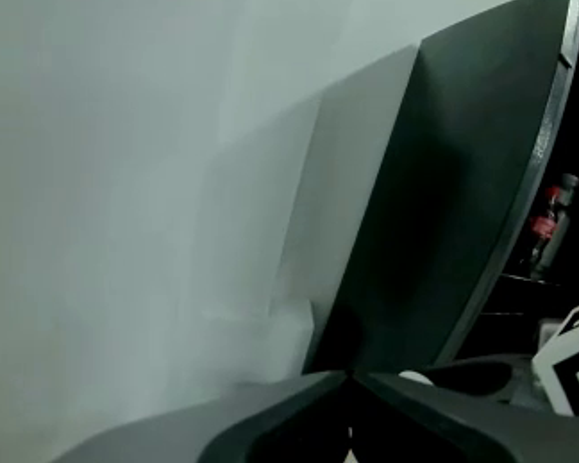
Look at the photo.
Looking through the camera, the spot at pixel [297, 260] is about 0.62m away.
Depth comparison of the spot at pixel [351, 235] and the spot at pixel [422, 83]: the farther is the spot at pixel [351, 235].
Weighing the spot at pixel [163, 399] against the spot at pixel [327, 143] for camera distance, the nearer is the spot at pixel [327, 143].
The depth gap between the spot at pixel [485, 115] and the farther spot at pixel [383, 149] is 0.27m.
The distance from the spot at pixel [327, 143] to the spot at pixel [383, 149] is 0.12m.
